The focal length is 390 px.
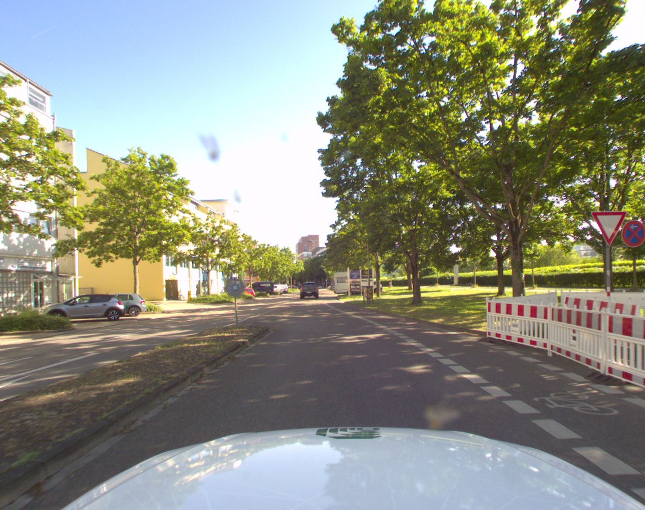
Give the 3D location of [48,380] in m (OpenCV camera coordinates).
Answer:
(-4.74, 2.16, 6.93)

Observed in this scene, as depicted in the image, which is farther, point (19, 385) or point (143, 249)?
point (143, 249)

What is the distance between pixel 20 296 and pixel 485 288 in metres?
41.7

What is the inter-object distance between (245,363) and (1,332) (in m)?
14.3

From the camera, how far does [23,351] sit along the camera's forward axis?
1147 centimetres

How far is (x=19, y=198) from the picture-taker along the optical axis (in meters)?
15.6

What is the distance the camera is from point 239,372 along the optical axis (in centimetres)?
686

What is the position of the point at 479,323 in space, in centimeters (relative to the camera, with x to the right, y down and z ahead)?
(524, 227, 1263)

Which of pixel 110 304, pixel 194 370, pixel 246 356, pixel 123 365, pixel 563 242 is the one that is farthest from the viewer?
pixel 563 242

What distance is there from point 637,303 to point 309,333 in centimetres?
861

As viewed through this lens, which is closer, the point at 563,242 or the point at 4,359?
the point at 4,359

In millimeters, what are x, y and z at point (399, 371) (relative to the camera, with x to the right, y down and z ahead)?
(1311, 1958, 6456)

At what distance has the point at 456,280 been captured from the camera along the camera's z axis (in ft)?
190

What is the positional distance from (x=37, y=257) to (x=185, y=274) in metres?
25.8

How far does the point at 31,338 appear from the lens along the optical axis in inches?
594

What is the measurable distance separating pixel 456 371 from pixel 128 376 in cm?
528

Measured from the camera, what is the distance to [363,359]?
7.61 meters

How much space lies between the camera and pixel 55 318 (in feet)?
57.1

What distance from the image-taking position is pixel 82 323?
831 inches

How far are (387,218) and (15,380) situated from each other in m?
16.4

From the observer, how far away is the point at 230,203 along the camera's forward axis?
264ft

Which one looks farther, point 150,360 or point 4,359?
point 4,359

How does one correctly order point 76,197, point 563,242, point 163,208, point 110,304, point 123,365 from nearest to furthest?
point 123,365, point 76,197, point 110,304, point 163,208, point 563,242
